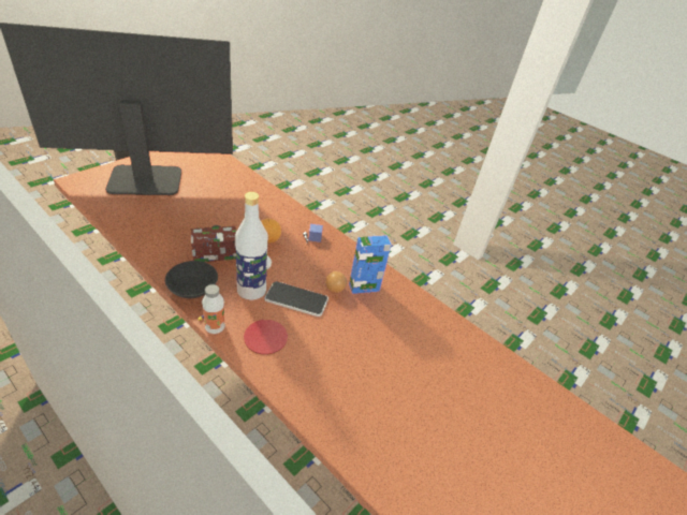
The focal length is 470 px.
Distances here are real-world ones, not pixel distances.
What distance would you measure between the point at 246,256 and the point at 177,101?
595mm

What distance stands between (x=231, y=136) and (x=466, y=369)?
3.266 ft

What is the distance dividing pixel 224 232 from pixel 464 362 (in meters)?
0.724

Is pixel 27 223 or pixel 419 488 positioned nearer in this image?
pixel 27 223

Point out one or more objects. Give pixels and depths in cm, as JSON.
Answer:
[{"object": "phone", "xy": [296, 298], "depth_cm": 123.5}, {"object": "bottle", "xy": [214, 310], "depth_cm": 107.4}, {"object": "coaster", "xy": [265, 337], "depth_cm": 113.3}, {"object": "bowl", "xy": [190, 278], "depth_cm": 124.6}]

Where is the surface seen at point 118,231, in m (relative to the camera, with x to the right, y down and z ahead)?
(-0.650, -0.076, 1.354)

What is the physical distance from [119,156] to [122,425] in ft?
6.387

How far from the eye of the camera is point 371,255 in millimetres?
1206

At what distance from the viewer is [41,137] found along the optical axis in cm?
140.2

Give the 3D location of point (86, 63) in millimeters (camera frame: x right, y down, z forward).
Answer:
(-706, -532, 1286)

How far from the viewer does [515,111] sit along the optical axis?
2.320 m

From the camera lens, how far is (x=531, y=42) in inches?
84.14

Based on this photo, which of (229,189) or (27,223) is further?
(229,189)

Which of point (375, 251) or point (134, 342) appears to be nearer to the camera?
point (134, 342)

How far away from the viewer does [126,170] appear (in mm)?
1570

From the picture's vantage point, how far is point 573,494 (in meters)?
0.945

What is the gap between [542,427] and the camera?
3.446 feet

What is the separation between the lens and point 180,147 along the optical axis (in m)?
1.493
